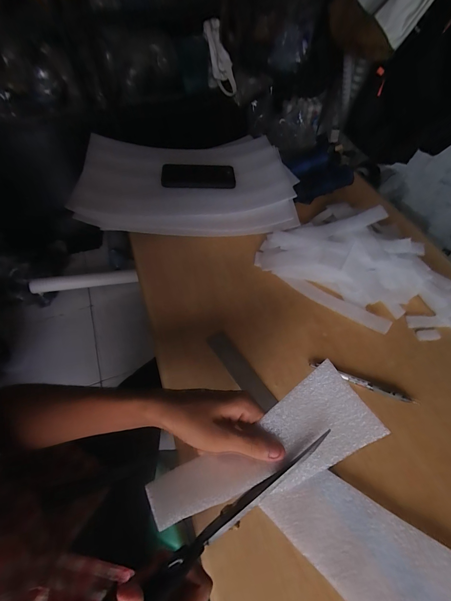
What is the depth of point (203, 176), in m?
0.593
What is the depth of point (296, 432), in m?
0.227
